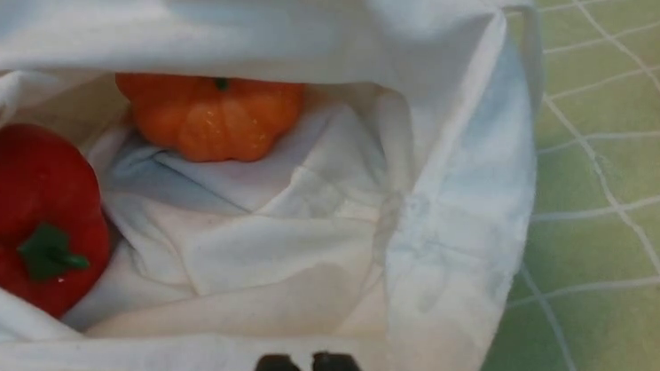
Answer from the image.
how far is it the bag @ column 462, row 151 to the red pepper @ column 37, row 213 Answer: 146 mm
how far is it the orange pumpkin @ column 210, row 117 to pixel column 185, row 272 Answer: 59 mm
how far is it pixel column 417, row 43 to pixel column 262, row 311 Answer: 115 mm
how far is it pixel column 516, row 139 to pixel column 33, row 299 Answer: 175 mm
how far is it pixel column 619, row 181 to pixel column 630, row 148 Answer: 23 mm
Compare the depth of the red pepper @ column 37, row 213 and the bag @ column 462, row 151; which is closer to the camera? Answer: the bag
